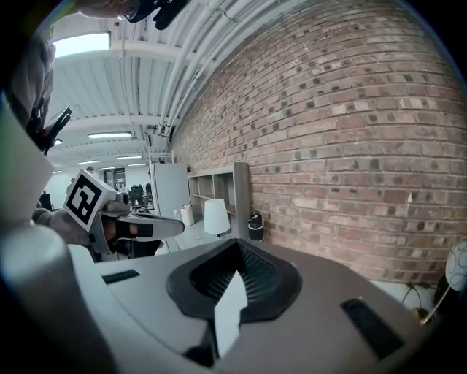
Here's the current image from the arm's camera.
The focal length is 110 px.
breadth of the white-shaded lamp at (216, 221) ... 13 cm
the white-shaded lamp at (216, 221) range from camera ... 59 cm
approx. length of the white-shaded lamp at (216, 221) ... 20 cm
